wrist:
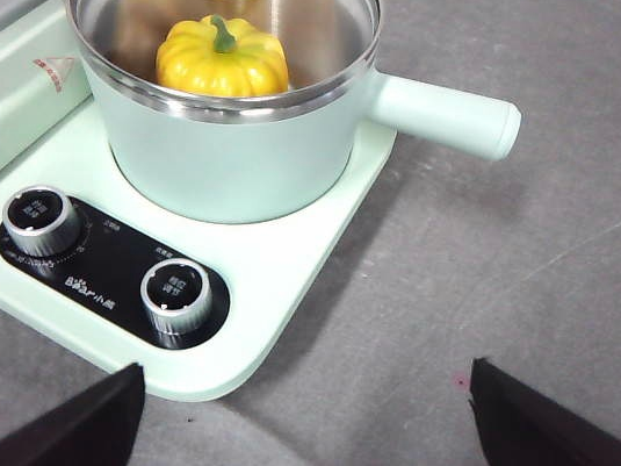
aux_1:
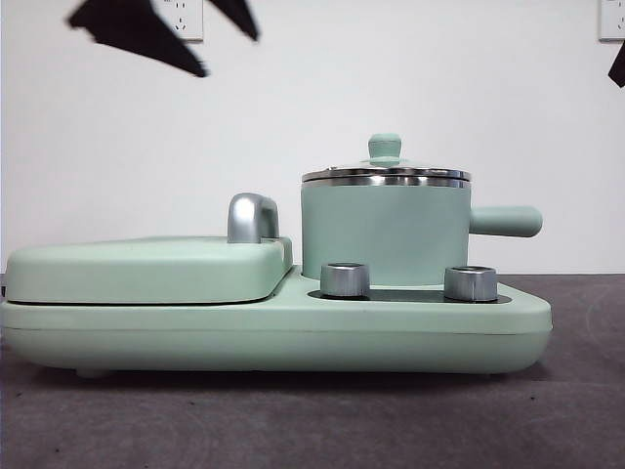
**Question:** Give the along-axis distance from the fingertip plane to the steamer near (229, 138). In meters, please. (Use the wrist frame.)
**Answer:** 0.143

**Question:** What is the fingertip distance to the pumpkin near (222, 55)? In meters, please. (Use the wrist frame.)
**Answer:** 0.235

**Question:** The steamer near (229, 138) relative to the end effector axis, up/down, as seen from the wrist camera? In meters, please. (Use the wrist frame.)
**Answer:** up: 0.033

